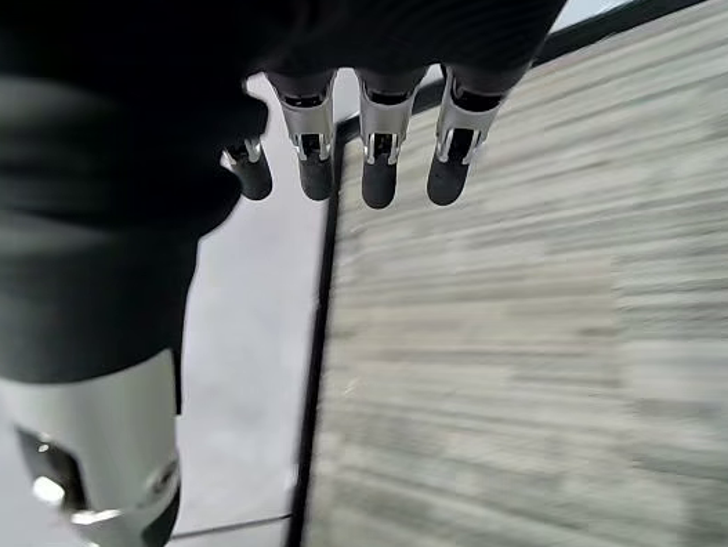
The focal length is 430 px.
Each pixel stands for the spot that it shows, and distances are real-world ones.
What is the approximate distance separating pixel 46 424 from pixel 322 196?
0.146 meters

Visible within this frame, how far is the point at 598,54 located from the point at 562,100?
0.266ft

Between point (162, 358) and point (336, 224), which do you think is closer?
point (162, 358)

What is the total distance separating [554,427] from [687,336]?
203 millimetres

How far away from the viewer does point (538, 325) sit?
2.205ft

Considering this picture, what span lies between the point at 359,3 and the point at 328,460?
0.869 meters

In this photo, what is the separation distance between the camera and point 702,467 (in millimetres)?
519

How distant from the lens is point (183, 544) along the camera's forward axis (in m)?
0.642

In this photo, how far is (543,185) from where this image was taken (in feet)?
2.377

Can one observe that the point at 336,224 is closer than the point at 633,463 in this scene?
No

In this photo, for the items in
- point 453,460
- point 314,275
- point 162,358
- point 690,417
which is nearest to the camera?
point 162,358

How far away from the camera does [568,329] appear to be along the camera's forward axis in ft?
2.122

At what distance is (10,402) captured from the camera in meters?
0.059

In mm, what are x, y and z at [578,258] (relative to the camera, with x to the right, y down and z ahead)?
(317, -21, 665)

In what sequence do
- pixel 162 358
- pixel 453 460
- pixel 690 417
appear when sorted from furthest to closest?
pixel 453 460, pixel 690 417, pixel 162 358

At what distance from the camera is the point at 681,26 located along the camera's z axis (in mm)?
661

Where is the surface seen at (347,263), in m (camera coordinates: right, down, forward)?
(-0.037, -0.022, 0.932)

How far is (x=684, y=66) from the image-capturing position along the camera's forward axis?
2.130 ft

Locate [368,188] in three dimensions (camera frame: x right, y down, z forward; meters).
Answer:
(0.001, -0.036, 0.189)

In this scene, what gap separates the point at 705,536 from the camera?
0.497 metres

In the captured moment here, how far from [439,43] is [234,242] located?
0.706 m

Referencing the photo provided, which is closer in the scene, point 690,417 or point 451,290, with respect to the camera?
point 690,417

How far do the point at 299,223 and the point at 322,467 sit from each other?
19.14 inches
